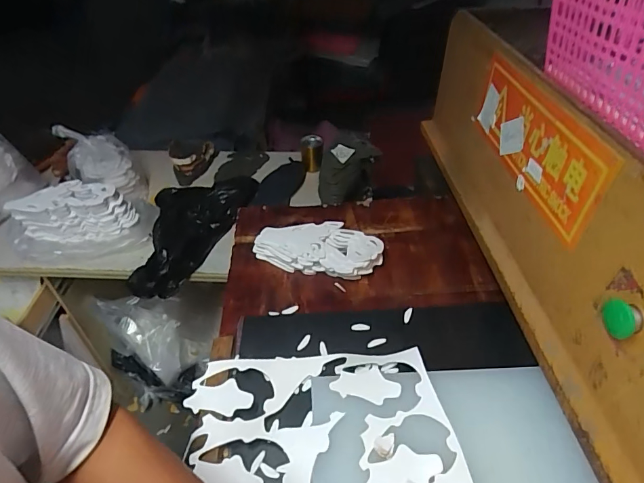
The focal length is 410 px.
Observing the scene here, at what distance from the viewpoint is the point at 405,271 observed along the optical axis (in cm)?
77.1

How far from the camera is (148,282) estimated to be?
88.9cm

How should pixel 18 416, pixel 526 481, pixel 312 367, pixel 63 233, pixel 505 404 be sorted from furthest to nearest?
pixel 63 233
pixel 312 367
pixel 505 404
pixel 526 481
pixel 18 416

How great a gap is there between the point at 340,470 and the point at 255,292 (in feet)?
1.139

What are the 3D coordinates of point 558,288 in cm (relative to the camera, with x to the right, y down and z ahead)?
(30.5, 6.0, 52.9)

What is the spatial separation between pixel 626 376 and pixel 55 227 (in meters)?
1.142

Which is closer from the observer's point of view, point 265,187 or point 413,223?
point 413,223

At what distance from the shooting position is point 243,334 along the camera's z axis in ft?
2.211

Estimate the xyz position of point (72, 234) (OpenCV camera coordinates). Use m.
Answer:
(-0.616, -0.016, 1.012)

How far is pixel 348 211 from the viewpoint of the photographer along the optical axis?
2.947 ft

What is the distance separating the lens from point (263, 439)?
1.795 feet

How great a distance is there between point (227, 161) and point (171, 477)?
45.59 inches

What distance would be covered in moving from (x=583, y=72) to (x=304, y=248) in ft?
1.639

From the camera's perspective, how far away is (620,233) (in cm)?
43.2

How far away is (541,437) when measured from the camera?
0.512 metres

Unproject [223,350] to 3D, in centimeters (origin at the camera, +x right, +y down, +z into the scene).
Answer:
(-15.6, 17.3, 64.6)

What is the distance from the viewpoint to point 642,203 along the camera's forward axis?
1.310 feet

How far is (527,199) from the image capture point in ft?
1.985

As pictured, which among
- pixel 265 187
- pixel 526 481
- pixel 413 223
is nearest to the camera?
pixel 526 481

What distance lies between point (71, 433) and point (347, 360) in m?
0.386

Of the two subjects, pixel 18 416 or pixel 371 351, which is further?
pixel 371 351

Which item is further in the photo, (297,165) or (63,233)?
(297,165)

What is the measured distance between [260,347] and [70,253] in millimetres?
664
